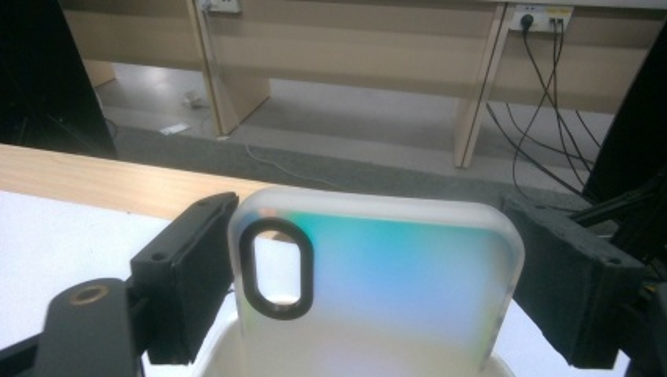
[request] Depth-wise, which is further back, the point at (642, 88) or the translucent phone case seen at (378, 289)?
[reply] point at (642, 88)
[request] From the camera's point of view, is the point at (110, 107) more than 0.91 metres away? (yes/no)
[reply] yes
